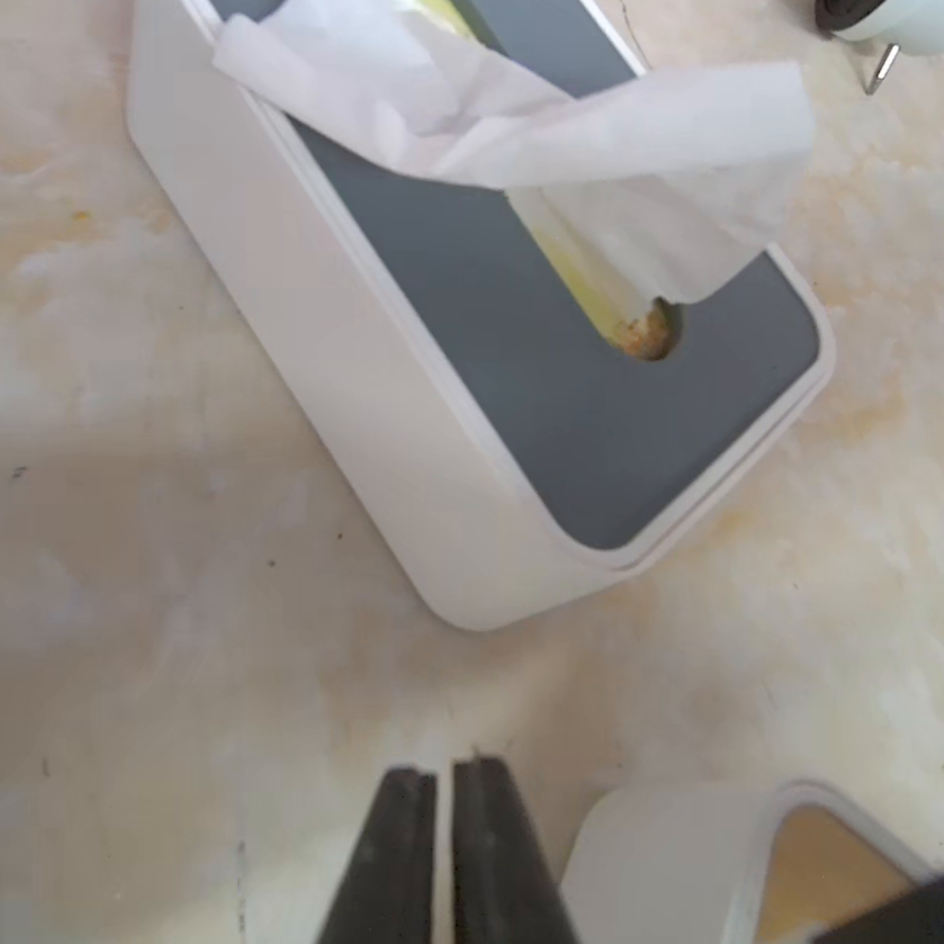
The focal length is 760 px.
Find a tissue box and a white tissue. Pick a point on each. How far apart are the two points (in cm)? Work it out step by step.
Tissue box: at (535, 459), depth ≈ 15.3 cm
White tissue: at (663, 164), depth ≈ 13.4 cm
Offset across the image ≈ 5.4 cm
Depth offset = 15.3 - 13.4 = 1.9 cm
Straight-line distance = sqrt(offset across the image^2 + depth offset^2) = sqrt(5.4^2 + 1.9^2) = 5.7 cm
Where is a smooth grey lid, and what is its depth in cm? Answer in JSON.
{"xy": [610, 426], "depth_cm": 16.5}
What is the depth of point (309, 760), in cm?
16.8
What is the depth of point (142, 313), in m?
0.194
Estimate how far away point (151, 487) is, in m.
0.177
